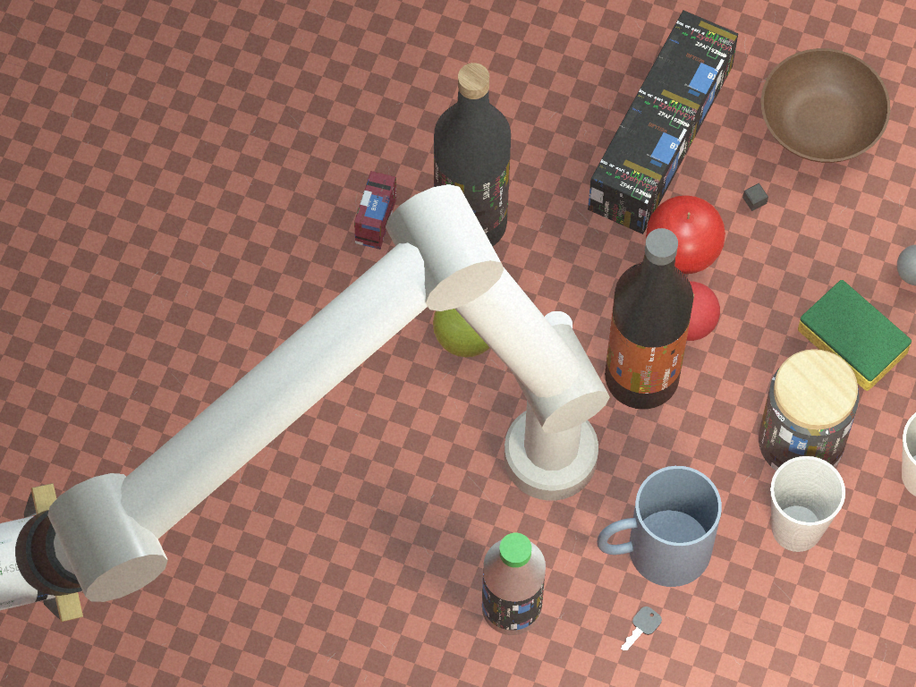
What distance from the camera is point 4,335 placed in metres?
3.100

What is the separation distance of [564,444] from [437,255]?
1.737ft

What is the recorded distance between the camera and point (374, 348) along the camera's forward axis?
2.469 meters

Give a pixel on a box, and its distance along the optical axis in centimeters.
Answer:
(375, 209), 310.7 centimeters

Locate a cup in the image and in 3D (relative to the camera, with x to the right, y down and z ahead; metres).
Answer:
[804, 502], at (0.344, 0.158, 3.014)

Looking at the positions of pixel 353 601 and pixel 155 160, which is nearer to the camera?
pixel 353 601

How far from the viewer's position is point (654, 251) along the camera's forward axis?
2809 millimetres

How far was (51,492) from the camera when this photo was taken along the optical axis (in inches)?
102.12

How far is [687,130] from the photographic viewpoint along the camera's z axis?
3.129 meters

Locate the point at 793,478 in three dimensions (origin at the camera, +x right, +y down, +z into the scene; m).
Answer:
(0.328, 0.132, 2.970)

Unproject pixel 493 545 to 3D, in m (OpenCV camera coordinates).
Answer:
(0.034, 0.192, 2.886)

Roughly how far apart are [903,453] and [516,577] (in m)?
0.415

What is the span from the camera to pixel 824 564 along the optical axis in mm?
3002

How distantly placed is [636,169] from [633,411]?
249 millimetres

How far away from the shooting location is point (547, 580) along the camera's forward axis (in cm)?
299.4

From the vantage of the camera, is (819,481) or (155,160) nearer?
(819,481)

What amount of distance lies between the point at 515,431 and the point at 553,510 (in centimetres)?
8.7

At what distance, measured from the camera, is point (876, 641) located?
2.969 m
